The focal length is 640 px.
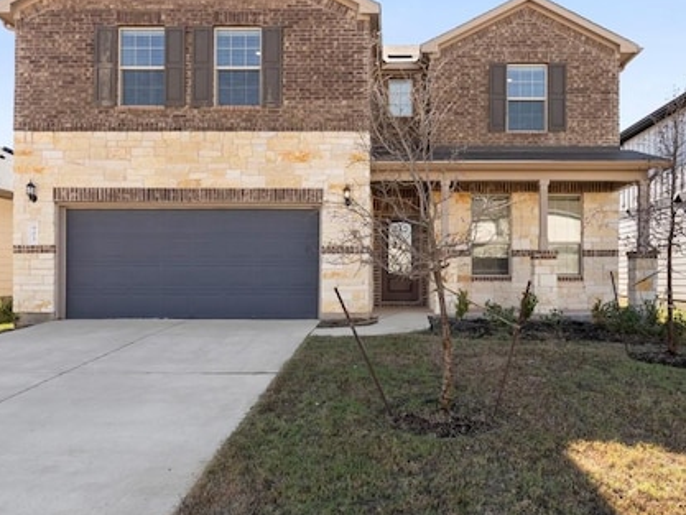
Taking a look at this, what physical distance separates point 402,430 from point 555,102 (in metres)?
11.1

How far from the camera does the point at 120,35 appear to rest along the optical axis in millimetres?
11931

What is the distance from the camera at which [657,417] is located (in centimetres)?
604

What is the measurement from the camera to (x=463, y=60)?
47.5 feet

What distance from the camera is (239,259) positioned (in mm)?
12283

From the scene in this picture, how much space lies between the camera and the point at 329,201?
12018mm

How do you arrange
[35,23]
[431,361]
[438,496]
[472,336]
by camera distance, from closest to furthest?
[438,496], [431,361], [472,336], [35,23]

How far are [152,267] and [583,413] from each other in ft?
28.3

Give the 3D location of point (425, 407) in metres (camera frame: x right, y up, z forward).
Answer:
(0.75, -1.37, 6.06)

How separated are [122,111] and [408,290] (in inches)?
299

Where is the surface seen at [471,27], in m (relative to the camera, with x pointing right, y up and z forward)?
(2.84, 5.13, 14.30)

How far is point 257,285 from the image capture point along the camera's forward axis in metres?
12.3

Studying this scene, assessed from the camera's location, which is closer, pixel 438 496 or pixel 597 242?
pixel 438 496

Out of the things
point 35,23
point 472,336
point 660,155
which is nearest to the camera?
point 472,336

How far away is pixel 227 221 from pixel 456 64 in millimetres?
6374

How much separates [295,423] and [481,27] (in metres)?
11.6

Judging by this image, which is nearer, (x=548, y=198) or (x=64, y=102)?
(x=64, y=102)

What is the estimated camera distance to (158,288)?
482 inches

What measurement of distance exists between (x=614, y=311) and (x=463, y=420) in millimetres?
6227

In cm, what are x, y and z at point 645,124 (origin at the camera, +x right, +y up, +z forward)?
(836, 371, 1825)

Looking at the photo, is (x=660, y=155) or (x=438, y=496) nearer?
(x=438, y=496)

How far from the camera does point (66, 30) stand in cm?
1180

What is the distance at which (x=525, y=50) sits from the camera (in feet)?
47.7
